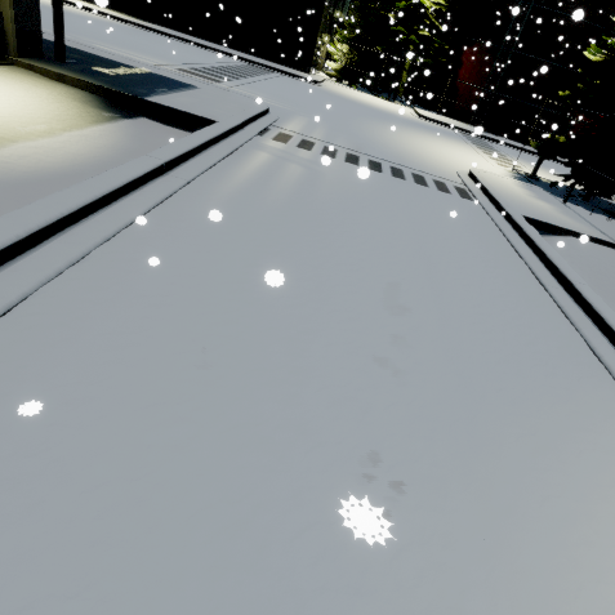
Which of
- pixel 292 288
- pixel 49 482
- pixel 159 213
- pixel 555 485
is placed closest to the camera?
pixel 49 482

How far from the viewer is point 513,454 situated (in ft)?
11.9

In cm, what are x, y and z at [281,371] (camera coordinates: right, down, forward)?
(-22, 58, 383)

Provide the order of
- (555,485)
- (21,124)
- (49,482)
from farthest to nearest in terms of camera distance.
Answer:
(21,124) > (555,485) > (49,482)

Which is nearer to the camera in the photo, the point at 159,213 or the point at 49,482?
the point at 49,482

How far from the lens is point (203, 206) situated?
6412 mm

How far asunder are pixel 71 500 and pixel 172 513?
561mm

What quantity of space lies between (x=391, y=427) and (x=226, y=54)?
30.6 m

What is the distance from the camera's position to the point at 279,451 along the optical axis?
3145 mm

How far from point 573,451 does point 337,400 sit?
92.3 inches

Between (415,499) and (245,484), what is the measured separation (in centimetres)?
124

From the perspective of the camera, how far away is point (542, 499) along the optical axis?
3291mm

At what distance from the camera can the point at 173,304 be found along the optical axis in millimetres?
4262

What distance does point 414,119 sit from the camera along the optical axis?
2649 centimetres

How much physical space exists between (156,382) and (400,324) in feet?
9.26

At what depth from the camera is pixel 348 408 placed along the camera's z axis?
3.66 m

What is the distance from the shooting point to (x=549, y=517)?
125 inches

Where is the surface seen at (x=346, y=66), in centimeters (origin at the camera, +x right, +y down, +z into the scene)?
(304, -1856, 3057)

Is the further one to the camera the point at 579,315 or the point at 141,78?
the point at 141,78

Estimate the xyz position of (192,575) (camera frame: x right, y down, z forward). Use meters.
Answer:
(-0.61, 1.45, 2.39)

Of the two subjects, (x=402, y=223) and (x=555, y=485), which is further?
(x=402, y=223)

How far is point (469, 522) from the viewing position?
118 inches

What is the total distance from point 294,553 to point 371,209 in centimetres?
694
